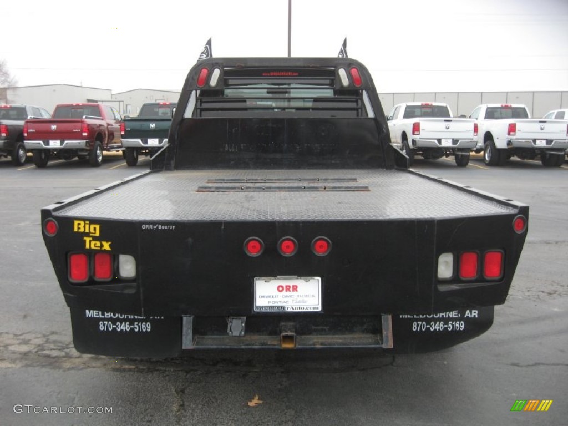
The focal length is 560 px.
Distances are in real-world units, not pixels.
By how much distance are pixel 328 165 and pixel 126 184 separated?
1.78 metres

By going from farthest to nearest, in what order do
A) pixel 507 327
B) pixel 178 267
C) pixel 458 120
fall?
pixel 458 120 > pixel 507 327 > pixel 178 267

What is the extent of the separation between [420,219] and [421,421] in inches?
43.9

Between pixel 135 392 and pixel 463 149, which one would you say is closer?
pixel 135 392

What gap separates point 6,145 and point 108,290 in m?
15.7

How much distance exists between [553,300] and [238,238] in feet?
11.6

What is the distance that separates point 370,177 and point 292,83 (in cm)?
125

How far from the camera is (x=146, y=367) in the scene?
11.8 ft

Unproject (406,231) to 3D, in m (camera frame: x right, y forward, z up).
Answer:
(0.58, 2.61, -0.09)

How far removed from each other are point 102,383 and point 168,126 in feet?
41.0

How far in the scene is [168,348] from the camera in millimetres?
2988

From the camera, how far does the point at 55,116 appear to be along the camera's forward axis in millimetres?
18219

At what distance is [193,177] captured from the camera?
171 inches

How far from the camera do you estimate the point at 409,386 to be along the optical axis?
3324 millimetres

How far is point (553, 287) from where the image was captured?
17.4 ft

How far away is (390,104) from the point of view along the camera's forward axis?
43.7 metres

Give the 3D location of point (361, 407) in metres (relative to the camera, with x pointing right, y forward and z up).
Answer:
(0.43, 3.06, -1.08)

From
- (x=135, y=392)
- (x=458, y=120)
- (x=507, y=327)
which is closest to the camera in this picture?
(x=135, y=392)

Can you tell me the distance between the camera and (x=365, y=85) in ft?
16.2

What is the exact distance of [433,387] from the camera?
10.9 ft

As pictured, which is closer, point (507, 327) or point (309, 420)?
point (309, 420)

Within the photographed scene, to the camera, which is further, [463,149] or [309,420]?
[463,149]

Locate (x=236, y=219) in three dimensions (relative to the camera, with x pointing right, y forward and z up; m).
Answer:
(-0.23, 2.61, -0.03)
